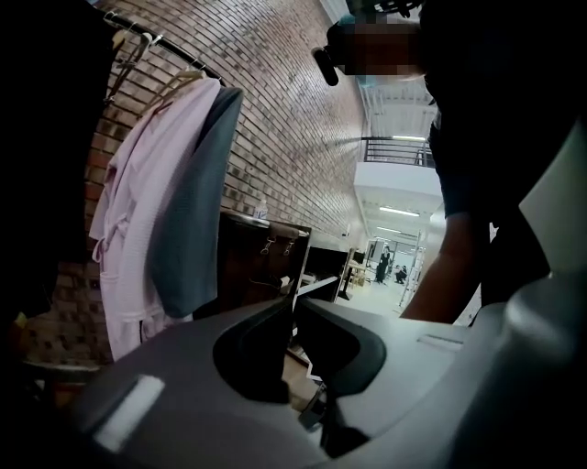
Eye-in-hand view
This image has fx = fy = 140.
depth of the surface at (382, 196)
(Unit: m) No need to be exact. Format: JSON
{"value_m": 3.1}
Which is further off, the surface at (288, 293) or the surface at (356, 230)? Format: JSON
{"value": "surface at (356, 230)"}
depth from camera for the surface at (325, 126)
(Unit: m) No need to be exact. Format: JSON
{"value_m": 1.4}
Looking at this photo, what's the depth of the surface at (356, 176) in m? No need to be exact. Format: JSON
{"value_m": 2.9}
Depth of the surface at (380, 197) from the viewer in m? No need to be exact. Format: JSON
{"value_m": 3.2}
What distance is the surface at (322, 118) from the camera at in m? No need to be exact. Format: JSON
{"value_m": 1.3}
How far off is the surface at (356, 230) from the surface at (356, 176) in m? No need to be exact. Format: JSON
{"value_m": 2.0}
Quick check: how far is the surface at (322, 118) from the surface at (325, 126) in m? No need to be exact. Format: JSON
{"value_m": 0.1}
